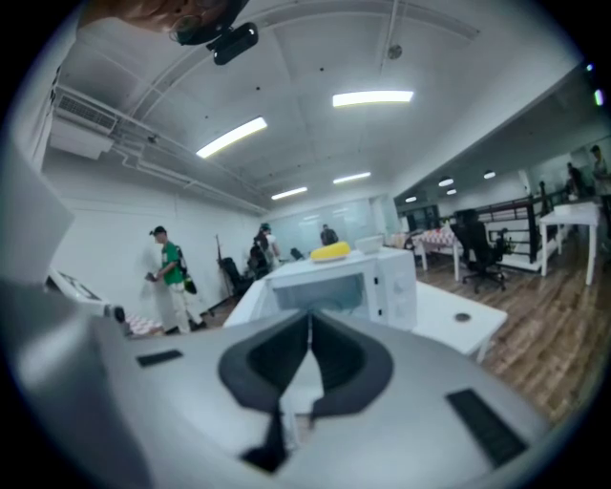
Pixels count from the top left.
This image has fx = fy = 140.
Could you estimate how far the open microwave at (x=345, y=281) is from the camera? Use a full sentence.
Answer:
The z-distance from the camera to the open microwave at (x=345, y=281) is 0.6 meters.
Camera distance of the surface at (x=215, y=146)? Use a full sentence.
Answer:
As far as I can tell, the surface at (x=215, y=146) is 1.8 meters from the camera.
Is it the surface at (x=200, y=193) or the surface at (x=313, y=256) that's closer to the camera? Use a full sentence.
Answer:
Of the surface at (x=200, y=193) and the surface at (x=313, y=256), the shallower in depth is the surface at (x=313, y=256).
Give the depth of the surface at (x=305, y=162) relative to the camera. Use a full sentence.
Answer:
The camera is separated from the surface at (x=305, y=162) by 4.7 meters.
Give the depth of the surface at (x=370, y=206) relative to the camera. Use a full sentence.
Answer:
From the lens, the surface at (x=370, y=206) is about 5.3 meters away.
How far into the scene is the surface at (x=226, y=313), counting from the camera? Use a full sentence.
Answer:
The estimated depth of the surface at (x=226, y=313) from the camera is 2.6 meters.
